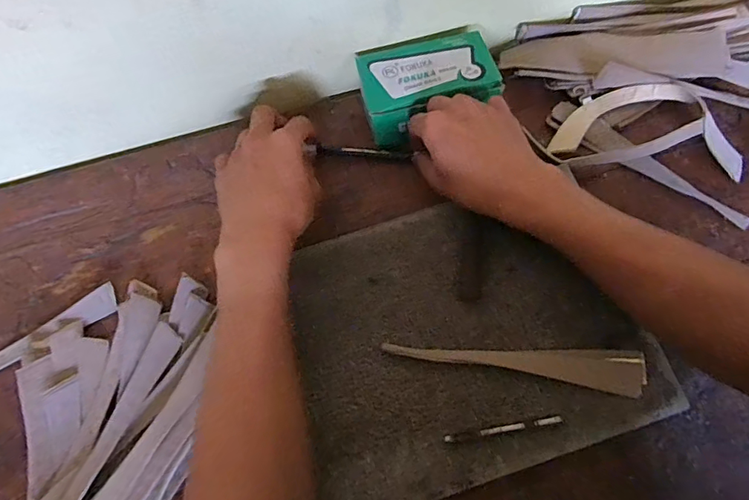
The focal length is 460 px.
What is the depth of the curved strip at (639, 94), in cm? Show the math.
Edge pixels: (550, 141), (743, 170)
Physical size parallel to the image plane ~ 17.9 cm
Apparent size = sqrt((743 - 550)**2 + (170 - 141)**2) = 195 px
Depth = focal length * physical size / apparent size = 460 * 17.9 / 195 = 42.2 cm
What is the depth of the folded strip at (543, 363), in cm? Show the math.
Edge pixels: (381, 343), (642, 387)
Physical size parallel to the image plane ~ 20.3 cm
Apparent size = sqrt((642 - 381)**2 + (387 - 343)**2) = 265 px
Depth = focal length * physical size / apparent size = 460 * 20.3 / 265 = 35.2 cm
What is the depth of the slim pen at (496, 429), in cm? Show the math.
Edge pixels: (443, 440), (563, 418)
Physical size parallel to the image plane ~ 9.0 cm
Apparent size = sqrt((563 - 443)**2 + (440 - 418)**2) = 122 px
Depth = focal length * physical size / apparent size = 460 * 9.0 / 122 = 33.9 cm
